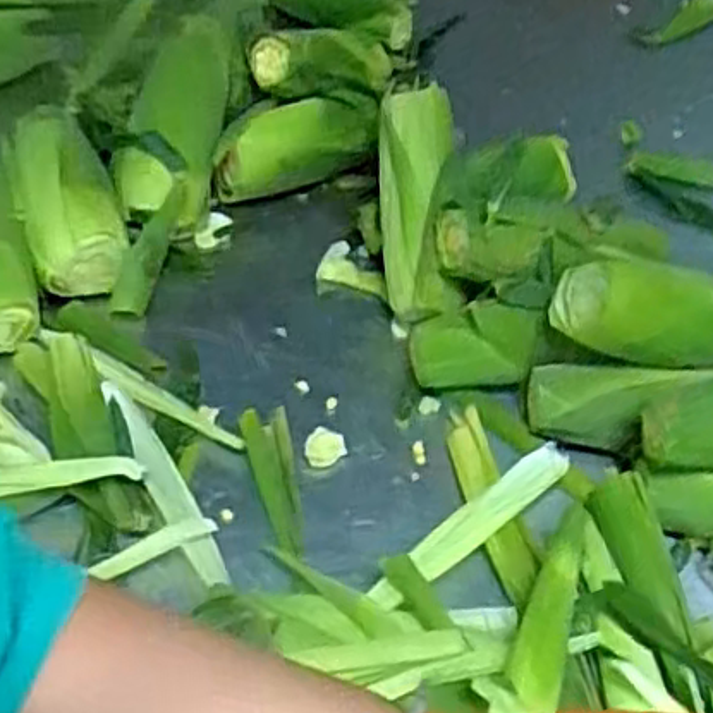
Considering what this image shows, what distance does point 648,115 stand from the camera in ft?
3.523

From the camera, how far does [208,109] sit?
0.948m

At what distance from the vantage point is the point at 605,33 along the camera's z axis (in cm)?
118.5

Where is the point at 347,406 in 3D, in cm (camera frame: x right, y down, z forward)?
(-0.7, 3.9, 78.2)

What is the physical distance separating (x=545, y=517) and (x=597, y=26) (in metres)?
0.740

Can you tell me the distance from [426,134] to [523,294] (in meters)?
0.179

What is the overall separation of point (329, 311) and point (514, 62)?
0.573m

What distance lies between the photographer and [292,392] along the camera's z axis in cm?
79.4

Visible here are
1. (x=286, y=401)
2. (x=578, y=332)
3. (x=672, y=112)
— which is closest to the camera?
(x=578, y=332)

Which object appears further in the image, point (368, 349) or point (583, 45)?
point (583, 45)

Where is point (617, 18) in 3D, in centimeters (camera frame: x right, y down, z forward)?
(31.8, -41.2, 119.1)

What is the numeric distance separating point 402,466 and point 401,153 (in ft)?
0.840

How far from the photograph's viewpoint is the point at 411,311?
0.790 metres

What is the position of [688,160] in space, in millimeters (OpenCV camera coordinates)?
(335, -198, 988)

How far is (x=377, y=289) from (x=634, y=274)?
0.210m

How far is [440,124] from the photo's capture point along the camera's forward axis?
84.0 cm

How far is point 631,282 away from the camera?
718mm

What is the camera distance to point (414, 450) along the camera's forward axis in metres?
0.747

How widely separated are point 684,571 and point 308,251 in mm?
396

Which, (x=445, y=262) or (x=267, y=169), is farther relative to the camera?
(x=267, y=169)

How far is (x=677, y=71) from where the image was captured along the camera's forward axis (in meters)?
1.122

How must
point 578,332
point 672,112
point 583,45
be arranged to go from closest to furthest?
point 578,332 → point 672,112 → point 583,45

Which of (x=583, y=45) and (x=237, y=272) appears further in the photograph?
(x=583, y=45)
